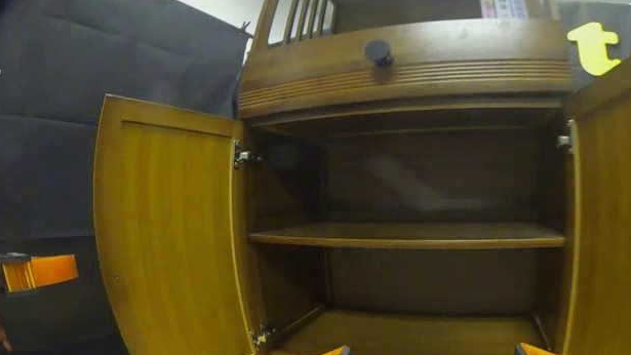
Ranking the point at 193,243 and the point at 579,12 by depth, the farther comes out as the point at 579,12.
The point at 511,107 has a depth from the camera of 39cm.
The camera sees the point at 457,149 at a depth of 72cm.
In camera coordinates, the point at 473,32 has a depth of 42cm.
